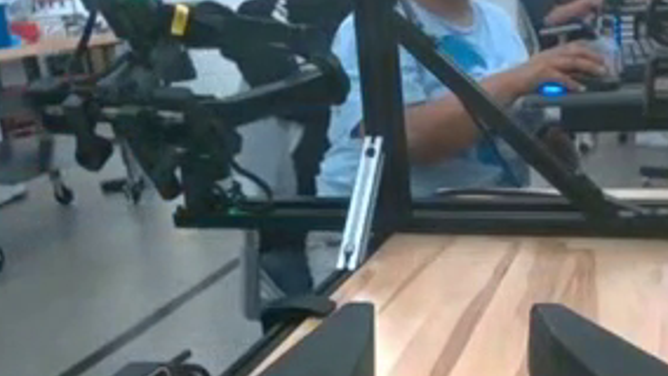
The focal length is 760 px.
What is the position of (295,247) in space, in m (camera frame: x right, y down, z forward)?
(-0.046, 0.073, 0.937)

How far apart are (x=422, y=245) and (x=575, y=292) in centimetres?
19.3

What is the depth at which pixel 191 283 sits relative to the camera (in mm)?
3170

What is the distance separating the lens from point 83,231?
4.112 meters

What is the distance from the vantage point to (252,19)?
91.0cm

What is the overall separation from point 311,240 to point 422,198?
0.477 ft

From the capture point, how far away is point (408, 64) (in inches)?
32.90

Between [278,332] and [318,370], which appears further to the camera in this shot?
[278,332]

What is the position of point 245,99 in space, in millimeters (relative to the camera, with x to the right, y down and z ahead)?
(-102, -103, 908)

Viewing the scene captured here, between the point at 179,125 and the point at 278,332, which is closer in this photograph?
the point at 278,332

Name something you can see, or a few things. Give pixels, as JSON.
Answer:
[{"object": "seated person", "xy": [448, 8]}]

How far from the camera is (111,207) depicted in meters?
4.557

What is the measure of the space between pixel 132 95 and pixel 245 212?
0.190m

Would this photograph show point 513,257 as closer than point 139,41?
Yes

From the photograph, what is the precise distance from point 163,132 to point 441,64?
351 mm

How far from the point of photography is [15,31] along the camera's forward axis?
3.711 metres

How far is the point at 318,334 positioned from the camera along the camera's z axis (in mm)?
95

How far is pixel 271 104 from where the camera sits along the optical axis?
908 millimetres
